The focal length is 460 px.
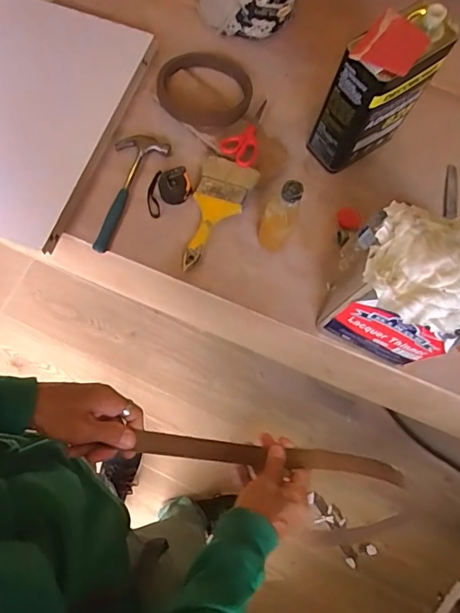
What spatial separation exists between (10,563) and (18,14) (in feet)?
3.646

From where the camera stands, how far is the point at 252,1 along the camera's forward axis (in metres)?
0.877

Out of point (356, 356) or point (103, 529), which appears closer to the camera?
point (103, 529)

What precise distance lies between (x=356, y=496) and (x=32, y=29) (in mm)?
1456

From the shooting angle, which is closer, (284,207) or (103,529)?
(103,529)

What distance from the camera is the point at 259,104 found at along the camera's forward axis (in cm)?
94.1

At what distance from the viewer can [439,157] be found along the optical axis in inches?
35.65

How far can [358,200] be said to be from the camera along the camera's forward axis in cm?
88.2

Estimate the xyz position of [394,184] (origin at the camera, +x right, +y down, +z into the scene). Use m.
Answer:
(0.313, -0.235, 0.887)

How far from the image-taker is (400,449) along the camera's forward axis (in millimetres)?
1376

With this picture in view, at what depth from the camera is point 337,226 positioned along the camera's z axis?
2.846 ft

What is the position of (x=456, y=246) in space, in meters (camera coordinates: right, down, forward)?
(0.271, -0.074, 0.568)

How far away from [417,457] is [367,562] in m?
0.315

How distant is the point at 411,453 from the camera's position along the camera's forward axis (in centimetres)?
137.0

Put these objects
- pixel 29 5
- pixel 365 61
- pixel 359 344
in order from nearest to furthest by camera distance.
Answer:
1. pixel 365 61
2. pixel 359 344
3. pixel 29 5

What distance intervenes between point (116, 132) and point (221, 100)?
0.221 meters

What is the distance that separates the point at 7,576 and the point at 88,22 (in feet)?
3.483

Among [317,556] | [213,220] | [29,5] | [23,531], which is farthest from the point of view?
[317,556]

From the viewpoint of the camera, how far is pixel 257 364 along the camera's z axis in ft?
4.511

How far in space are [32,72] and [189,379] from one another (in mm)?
943

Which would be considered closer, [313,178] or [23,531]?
[23,531]

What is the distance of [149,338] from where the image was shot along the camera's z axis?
1407mm

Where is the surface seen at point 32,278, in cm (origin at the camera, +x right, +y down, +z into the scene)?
(-65.6, -9.5, 146.2)
